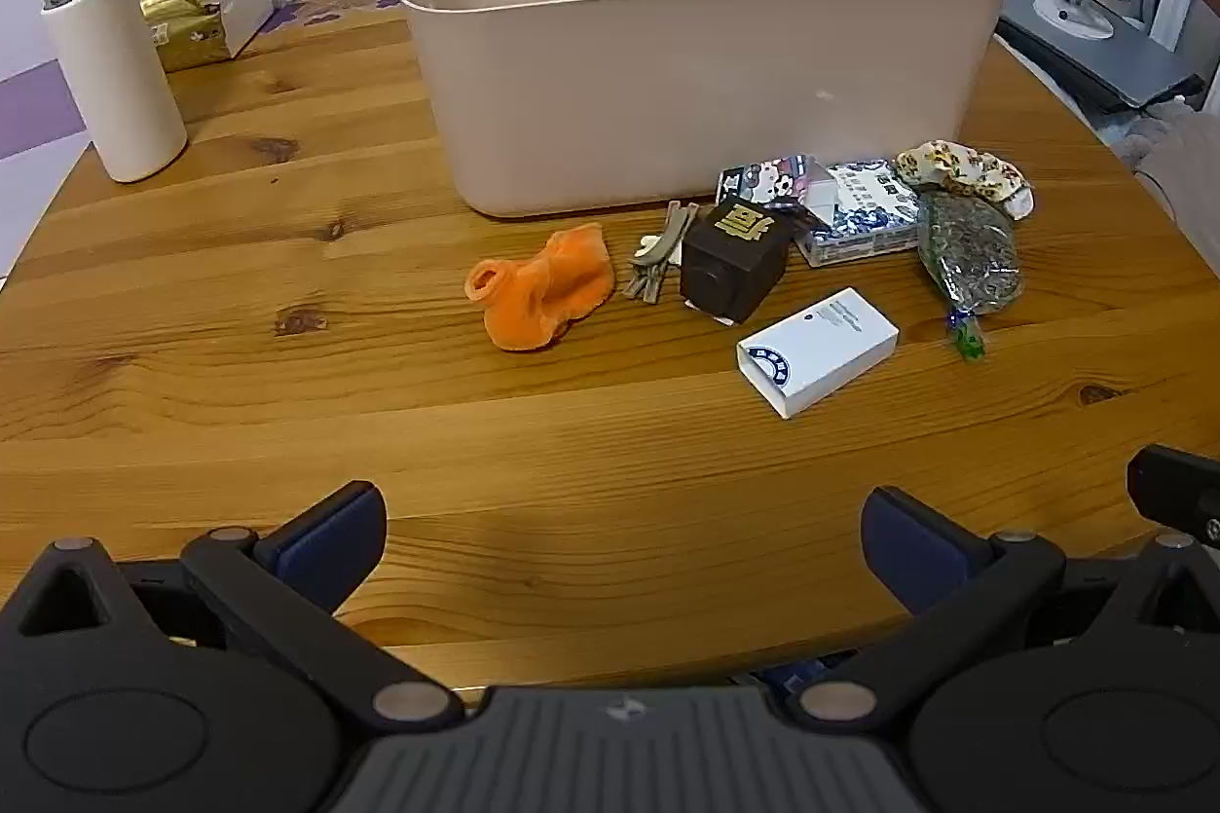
Operator: If the length of the white box at x=806, y=354 is found by multiplying the length of the beige plastic bin at x=616, y=43 by some factor, would a factor smaller than 1 be wrong?
Robot: No.
Operator: Where would you grab the white box at x=806, y=354, its right or left side, to pull it in toward the middle of the image?
Robot: Left.
Operator: If one sentence says the white box at x=806, y=354 is not left of centre and another says the white box at x=806, y=354 is not right of centre, which sentence is wrong, the second or the first?
Robot: The second.
Operator: Suppose a gap were cut just big enough for the white box at x=806, y=354 to drop through. Could the beige plastic bin at x=616, y=43 be dropped through it?
Robot: No.
